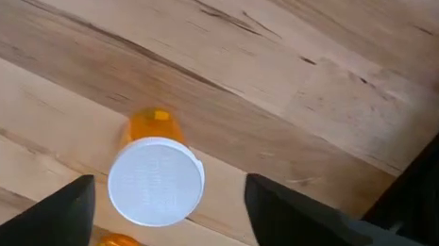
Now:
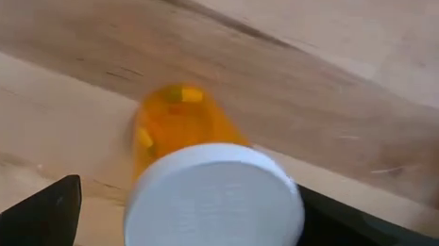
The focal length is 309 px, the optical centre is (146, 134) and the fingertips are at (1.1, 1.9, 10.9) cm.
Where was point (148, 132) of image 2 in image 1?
[131, 137]
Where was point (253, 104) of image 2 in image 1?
[202, 125]
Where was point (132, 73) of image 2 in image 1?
[125, 99]
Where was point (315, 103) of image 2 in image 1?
[243, 128]
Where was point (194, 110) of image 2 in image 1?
[162, 125]
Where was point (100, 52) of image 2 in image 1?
[106, 84]
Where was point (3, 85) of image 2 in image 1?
[42, 99]
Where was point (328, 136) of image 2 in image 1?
[252, 151]
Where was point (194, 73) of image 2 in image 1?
[164, 102]
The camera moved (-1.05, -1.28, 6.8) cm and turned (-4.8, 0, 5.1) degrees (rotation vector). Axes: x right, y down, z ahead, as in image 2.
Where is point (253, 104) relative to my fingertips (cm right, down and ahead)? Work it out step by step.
Same point in image 1: (202, 125)
Lens distortion: small
With the camera's turn undone = (202, 125) rotated by (4.8, 0, -5.1) degrees = (200, 94)
Disparity in x = 200 - 253 = -53 px
Pixels from centre = 200 - 146 = 54 px
Depth = (focal length × move right - pixels from centre × move ahead) / disparity = (309 × (-1.05) - 54 × 6.8) / (-53) = (-324.45 - 367.2) / (-53) = -691.65 / (-53) = 13.0 cm
Right of the camera = (x - centre x) × depth / focal length = (253 - 146) × 13.0 / 309 = 4.5 cm
Down from the camera = (y - centre y) × depth / focal length = (104 - 134) × 13.0 / 309 = -1.3 cm
Offset = (right, down, depth) - fingertips = (4.5, -1.3, 13.0) - (1.1, 1.9, 10.9) = (3.4, -3.2, 2.1) cm
Between the fingers? no
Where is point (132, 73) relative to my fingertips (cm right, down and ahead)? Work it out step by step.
Same point in image 1: (125, 99)
Lens distortion: small, but the point shifts too little to triangulate reliably
Estimated depth ≈ 12.5 cm
Right of the camera = (x - centre x) × depth / focal length = (132 - 146) × 12.5 / 309 = -0.6 cm
Down from the camera = (y - centre y) × depth / focal length = (73 - 134) × 12.5 / 309 = -2.5 cm
Offset = (right, down, depth) - fingertips = (-0.6, -2.5, 12.5) - (1.1, 1.9, 10.9) = (-1.7, -4.4, 1.6) cm
Between the fingers? no
